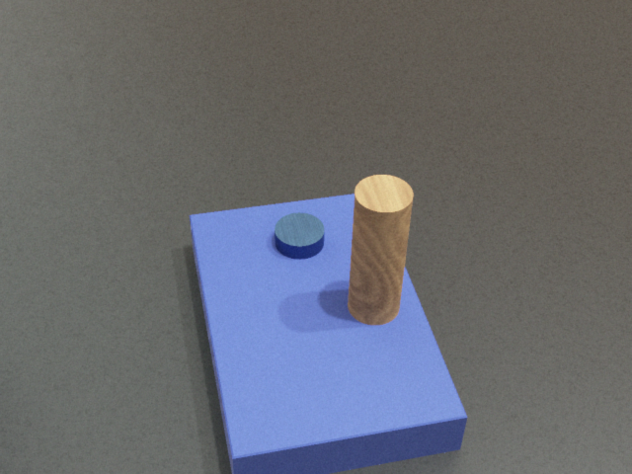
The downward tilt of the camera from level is 43°.
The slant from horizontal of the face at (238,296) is 0°.
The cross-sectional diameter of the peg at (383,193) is 18 millimetres.
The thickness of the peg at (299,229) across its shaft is 19 millimetres.
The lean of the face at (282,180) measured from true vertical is 90°.
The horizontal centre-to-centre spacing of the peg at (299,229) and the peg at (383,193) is 42 millimetres.
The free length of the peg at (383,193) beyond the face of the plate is 52 millimetres.
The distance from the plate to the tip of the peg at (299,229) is 7 millimetres.
